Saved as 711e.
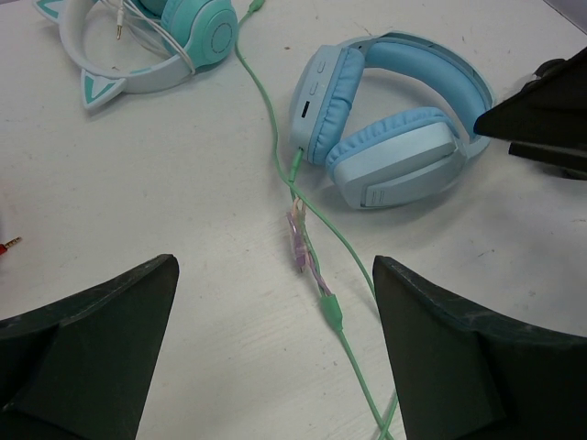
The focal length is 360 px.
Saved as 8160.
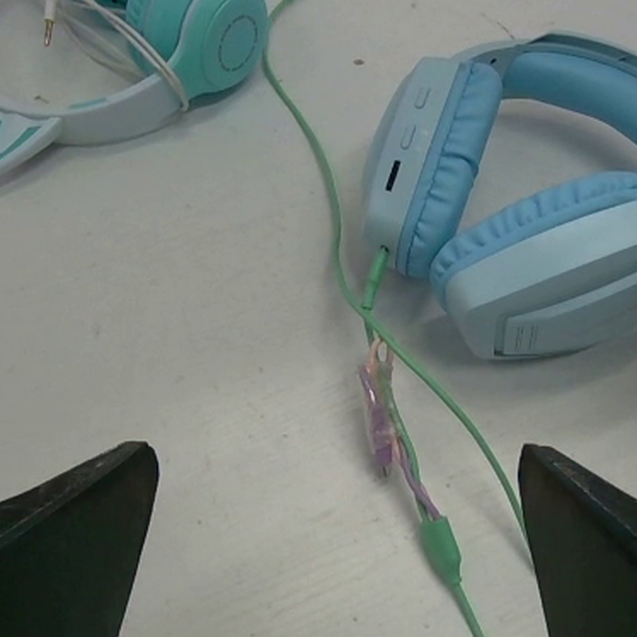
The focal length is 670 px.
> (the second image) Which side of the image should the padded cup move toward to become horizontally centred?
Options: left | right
left
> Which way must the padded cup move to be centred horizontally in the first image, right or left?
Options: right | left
left
